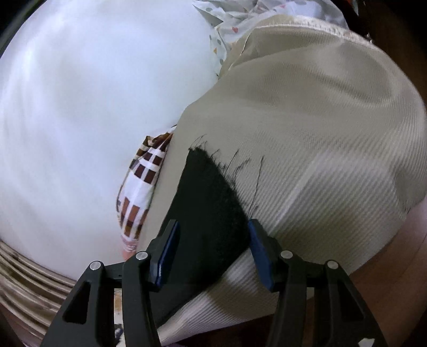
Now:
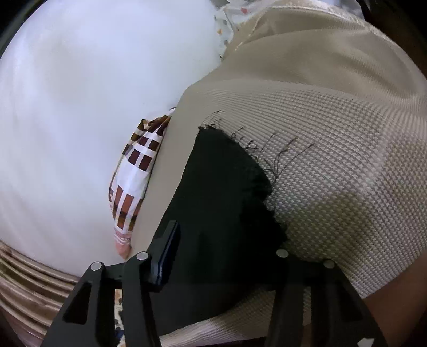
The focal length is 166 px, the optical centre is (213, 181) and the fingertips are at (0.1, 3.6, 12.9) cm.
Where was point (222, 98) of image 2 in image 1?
[209, 123]
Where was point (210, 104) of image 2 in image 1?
[199, 128]
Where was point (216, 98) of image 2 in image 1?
[204, 123]
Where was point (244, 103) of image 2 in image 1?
[224, 128]
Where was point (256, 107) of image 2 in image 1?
[231, 132]
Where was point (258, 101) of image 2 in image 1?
[234, 126]
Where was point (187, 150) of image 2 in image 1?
[181, 167]
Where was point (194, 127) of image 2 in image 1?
[186, 148]
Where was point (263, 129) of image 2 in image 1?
[233, 151]
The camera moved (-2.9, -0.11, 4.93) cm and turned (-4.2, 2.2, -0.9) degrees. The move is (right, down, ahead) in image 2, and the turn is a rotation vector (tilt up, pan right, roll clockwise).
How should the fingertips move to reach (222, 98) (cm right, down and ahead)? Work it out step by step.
Match in image 1: (209, 123)
Lens distortion: small
Without the rotation = (209, 123) rotated by (4.2, -2.2, 0.9) degrees = (203, 109)
Parallax in x = 203 - 222 = -19 px
Pixels from centre = 203 - 213 = -10 px
Depth = (focal length * move right - pixels from centre * move ahead) / parallax = (166 * (-2.9) - (-10) * 4.93) / (-19) = (-481.4 - (-49.3)) / (-19) = -432.1 / (-19) = 22.7 cm
Right of the camera ~ 1.4 cm
Down from the camera ~ -12.5 cm
From the fingertips = (right, down, depth) - fingertips = (1.4, -12.5, 22.7) - (0.1, 3.6, 12.9) = (1.3, -16.1, 9.8) cm
Between the fingers? no
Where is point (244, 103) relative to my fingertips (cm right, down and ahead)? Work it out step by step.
Match in image 1: (224, 128)
Lens distortion: too large to triangulate
Depth ~ 17.3 cm
Right of the camera ~ 3.6 cm
Down from the camera ~ -9.0 cm
From the fingertips = (right, down, depth) - fingertips = (3.6, -9.0, 17.3) - (0.1, 3.6, 12.9) = (3.5, -12.6, 4.4) cm
Between the fingers? no
